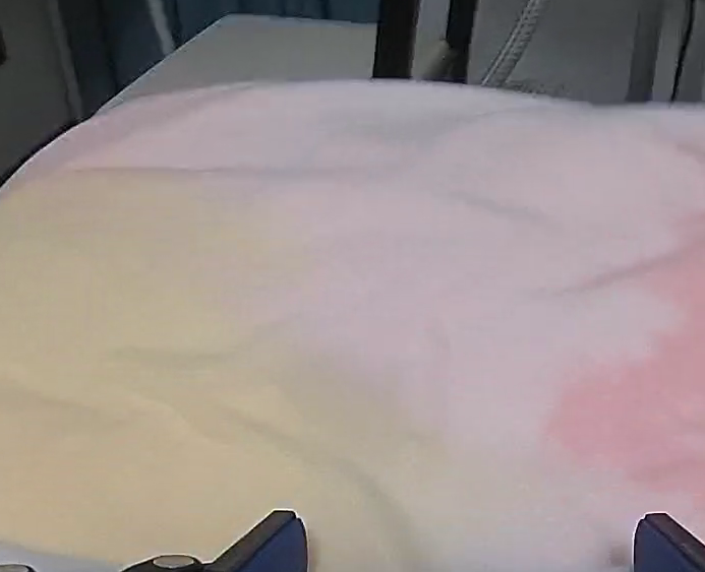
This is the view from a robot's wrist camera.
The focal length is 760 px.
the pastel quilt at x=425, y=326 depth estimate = 8.6 in.
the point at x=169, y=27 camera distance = 64.0 in.
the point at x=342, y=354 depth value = 8.4 in.
